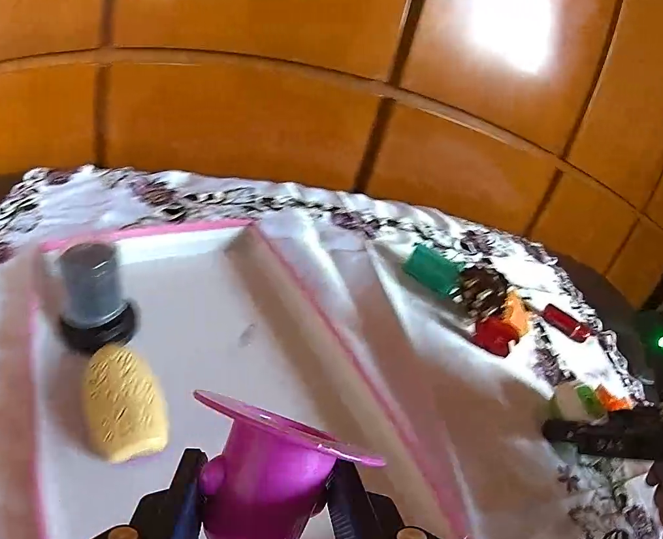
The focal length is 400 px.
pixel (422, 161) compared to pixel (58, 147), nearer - Pixel (58, 147).
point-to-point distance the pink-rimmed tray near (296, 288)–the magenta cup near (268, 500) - 21.5 centimetres.
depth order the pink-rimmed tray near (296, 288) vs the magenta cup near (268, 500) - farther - The pink-rimmed tray.
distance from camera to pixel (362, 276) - 39.0 centimetres.
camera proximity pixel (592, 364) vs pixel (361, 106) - Pixel (592, 364).
